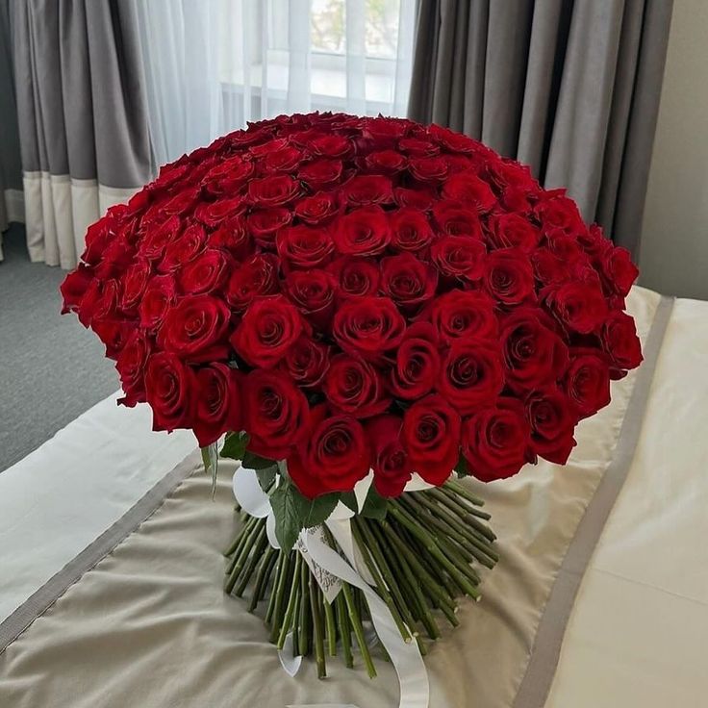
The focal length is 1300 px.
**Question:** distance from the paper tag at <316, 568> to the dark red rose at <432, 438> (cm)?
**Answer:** 27.0cm

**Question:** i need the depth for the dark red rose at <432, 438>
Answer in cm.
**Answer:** 111.8cm

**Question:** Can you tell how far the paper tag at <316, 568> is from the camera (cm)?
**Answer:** 131.9cm

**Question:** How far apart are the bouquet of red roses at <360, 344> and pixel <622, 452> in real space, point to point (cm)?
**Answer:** 62.7cm

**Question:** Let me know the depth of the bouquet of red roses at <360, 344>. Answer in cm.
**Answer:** 111.2cm

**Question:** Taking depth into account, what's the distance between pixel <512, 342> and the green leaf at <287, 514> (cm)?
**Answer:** 27.1cm

